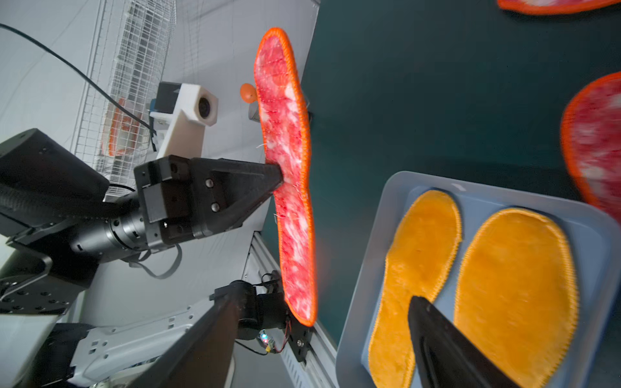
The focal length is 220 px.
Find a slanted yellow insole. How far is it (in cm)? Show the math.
Location: (428, 236)
Endpoints: (383, 280), (434, 298)
Size in pixels = sqrt((434 - 383)^2 + (298 - 280)^2) = 54 px
True size: about 6.1 cm
Distance from the camera = focal length * true size / size in pixels = 220 * 6.1 / 54 = 24.9 cm
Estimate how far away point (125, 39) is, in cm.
47.8
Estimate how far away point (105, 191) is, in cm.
19.1
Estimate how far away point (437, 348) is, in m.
0.067
